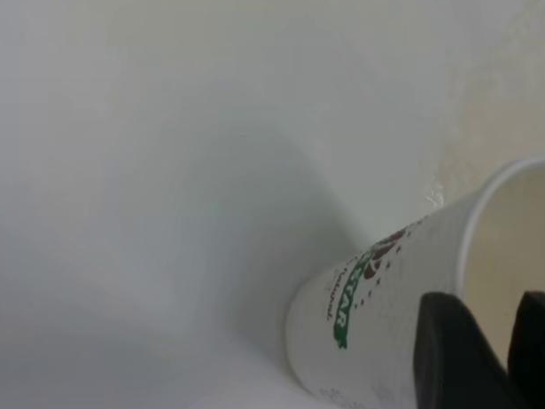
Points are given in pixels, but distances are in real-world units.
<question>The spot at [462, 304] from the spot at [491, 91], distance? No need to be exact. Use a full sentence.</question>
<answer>From the spot at [462, 304] to the spot at [491, 91] it is 9 in.</answer>
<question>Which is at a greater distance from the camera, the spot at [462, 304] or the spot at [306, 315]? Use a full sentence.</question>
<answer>Ranking the spot at [462, 304] and the spot at [306, 315] by depth, the farther comes out as the spot at [306, 315].</answer>
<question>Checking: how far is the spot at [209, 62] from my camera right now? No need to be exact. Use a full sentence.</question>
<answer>From the lens, the spot at [209, 62] is about 10 in away.</answer>
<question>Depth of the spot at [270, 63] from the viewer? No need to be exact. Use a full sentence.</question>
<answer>In this image, the depth of the spot at [270, 63] is roughly 11 in.</answer>
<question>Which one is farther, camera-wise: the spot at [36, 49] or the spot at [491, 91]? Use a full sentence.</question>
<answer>In terms of distance to the camera, between the spot at [36, 49] and the spot at [491, 91] the larger belongs to the spot at [491, 91].</answer>
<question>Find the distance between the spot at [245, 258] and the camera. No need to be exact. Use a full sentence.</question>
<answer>From where the picture was taken, the spot at [245, 258] is about 10 in away.</answer>
